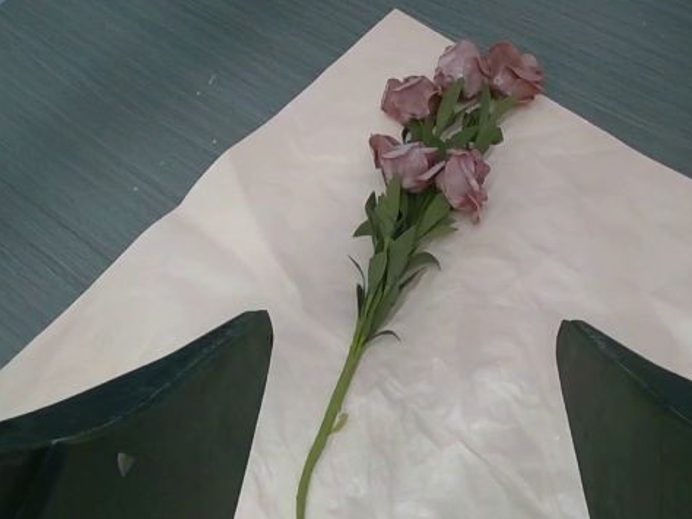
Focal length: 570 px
> Looking at this wrist camera image, in which direction, left or right, would the stem @ column 358, row 345 have to be shifted to sit in line with the gripper?
right
> Which side of the jaws is the paper @ column 446, row 500 on in the picture, left or right?
right
> If someone slid the stem @ column 358, row 345 over to the paper @ column 446, row 500, would it travel up or down in the frame?
down
> Would the fingertips overshoot the level of the stem @ column 358, row 345 were the gripper moved 17 cm forward along its axis?
yep
